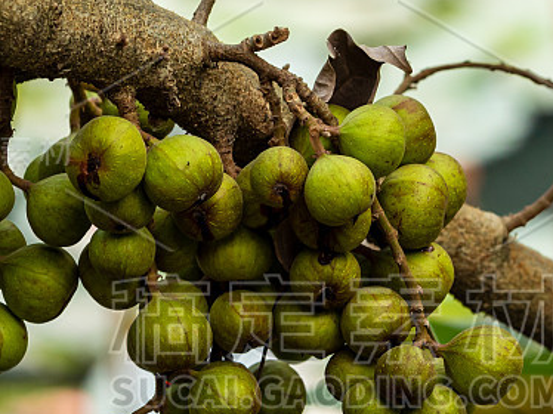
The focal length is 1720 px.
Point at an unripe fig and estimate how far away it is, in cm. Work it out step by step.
Position in the image: (414, 204)
Edge pixels: (408, 164), (420, 247)
Apparent size = √((420 − 408)² + (247 − 164)²) = 84 px
True size ≈ 2.8 cm
Depth = focal length × true size ÷ apparent size = 1720 × 2.8 ÷ 84 = 57.3 cm
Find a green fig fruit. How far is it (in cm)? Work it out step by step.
Position in the image: (107, 158)
Edge pixels: (95, 198), (119, 119)
Apparent size = √((119 − 95)² + (198 − 119)²) = 83 px
True size ≈ 2.7 cm
Depth = focal length × true size ÷ apparent size = 1720 × 2.7 ÷ 83 = 56.0 cm
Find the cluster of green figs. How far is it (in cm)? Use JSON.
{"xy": [192, 327], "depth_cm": 57.3}
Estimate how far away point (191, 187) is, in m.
0.56
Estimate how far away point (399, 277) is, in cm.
59.1
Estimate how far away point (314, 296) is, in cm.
58.7
